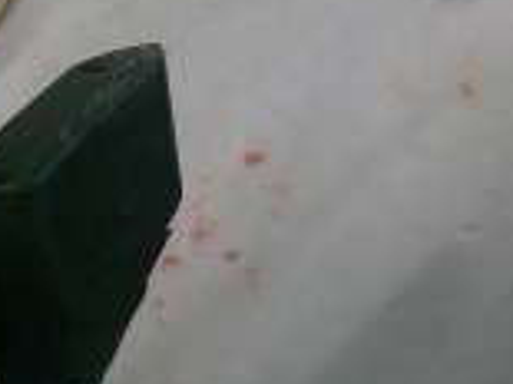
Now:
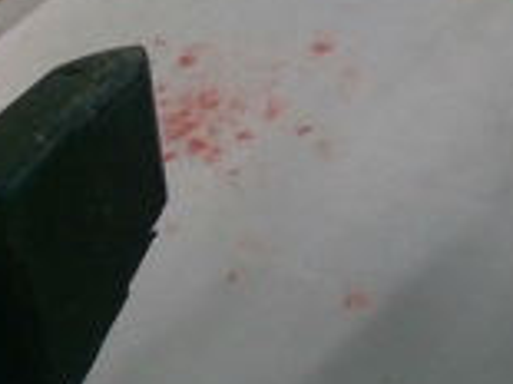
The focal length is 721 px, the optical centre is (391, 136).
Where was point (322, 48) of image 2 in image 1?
[255, 158]
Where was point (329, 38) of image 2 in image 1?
[261, 147]
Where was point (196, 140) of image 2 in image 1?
hidden
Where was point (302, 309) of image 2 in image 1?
out of view
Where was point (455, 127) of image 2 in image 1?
[391, 254]
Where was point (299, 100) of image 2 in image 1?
[229, 220]
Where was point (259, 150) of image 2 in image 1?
[186, 277]
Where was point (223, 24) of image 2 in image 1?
hidden
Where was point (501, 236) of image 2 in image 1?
out of view
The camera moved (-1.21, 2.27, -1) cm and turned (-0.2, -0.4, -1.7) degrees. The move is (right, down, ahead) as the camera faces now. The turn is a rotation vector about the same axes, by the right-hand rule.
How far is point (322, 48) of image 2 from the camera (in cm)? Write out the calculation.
Match in image 1: (255, 158)
Lens distortion: small
With the camera's turn undone = (255, 158) rotated by (0.2, 0.4, 1.7) degrees = (260, 151)
Parallax in y = 151 - 48 = 103 px
Pixels from centre = 151 - 136 = 15 px
Depth = (focal length × move down - pixels from centre × move ahead) / parallax = (721 × 2.27 - 15 × (-1)) / 103 = (1636.67 - (-15)) / 103 = 1651.67 / 103 = 16.0 cm
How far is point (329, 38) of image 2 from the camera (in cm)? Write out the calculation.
Match in image 1: (261, 147)
Lens distortion: small
With the camera's turn undone = (261, 147) rotated by (0.2, 0.4, 1.7) degrees = (266, 141)
Parallax in y = 141 - 38 = 103 px
Pixels from centre = 141 - 136 = 5 px
Depth = (focal length × move down - pixels from centre × move ahead) / parallax = (721 × 2.27 - 5 × (-1)) / 103 = (1636.67 - (-5)) / 103 = 1641.67 / 103 = 15.9 cm
